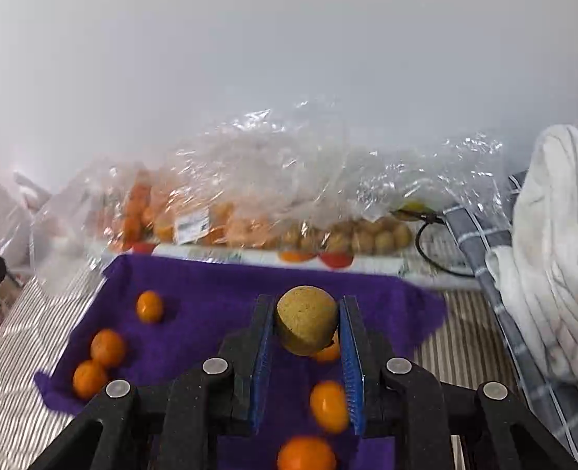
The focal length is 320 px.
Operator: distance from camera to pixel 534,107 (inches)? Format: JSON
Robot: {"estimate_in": 12.3}
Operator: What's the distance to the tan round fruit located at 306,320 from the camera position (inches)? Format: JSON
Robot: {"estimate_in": 4.3}
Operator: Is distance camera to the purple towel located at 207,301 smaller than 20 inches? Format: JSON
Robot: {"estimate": true}
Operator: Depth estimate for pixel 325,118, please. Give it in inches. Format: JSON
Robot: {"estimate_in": 12.5}
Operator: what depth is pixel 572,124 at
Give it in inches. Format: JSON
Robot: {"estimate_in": 12.1}
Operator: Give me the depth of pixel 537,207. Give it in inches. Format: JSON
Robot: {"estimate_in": 10.6}
